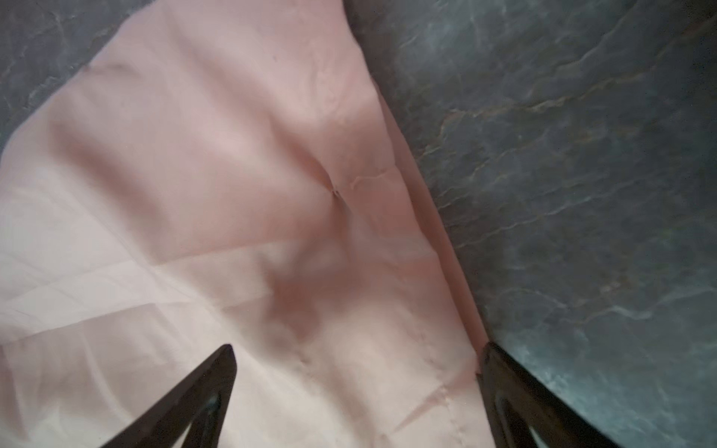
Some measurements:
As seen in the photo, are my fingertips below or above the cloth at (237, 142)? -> In the photo, the fingertips are below the cloth at (237, 142).
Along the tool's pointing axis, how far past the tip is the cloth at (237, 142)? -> Approximately 47 mm.
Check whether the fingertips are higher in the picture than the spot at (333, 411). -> Yes.
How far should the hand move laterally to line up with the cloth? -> Should be 47 mm to the left.
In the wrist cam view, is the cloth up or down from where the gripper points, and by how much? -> I'd say 66 mm up.
